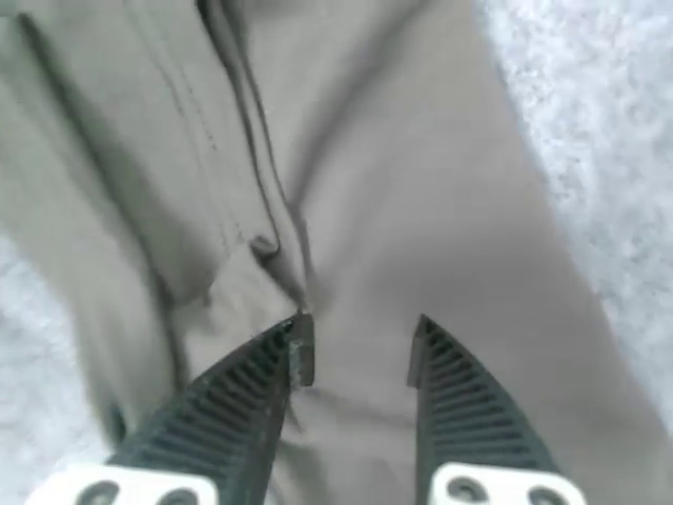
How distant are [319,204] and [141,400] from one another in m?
0.092

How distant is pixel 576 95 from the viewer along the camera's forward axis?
13.7cm

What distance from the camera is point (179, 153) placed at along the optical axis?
13.4 cm

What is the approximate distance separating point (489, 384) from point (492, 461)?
22 mm

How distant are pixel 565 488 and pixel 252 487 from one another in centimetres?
5.2

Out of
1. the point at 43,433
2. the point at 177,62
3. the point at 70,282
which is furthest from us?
the point at 43,433

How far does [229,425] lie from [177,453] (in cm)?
1.1

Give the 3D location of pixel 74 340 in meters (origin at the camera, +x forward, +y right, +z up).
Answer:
(0.164, -0.094, -0.030)

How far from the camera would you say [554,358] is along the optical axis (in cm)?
15.3

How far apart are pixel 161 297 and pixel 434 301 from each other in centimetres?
8.6

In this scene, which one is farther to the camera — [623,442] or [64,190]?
[623,442]

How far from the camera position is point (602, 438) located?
16.1 centimetres

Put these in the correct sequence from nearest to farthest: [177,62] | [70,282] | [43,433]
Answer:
[177,62] < [70,282] < [43,433]

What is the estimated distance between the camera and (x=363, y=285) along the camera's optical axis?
5.78 inches

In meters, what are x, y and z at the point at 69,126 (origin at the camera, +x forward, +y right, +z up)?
(0.131, -0.076, 0.035)

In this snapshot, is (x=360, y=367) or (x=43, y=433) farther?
(x=43, y=433)

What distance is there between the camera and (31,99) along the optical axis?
0.128 metres

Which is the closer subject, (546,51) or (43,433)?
(546,51)

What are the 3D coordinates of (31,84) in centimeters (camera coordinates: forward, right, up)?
(12.7, -8.4, 4.5)

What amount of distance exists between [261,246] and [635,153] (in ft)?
0.383

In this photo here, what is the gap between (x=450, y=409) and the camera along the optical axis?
95mm

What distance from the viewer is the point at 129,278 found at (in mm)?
145

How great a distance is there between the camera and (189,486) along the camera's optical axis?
7.2 centimetres
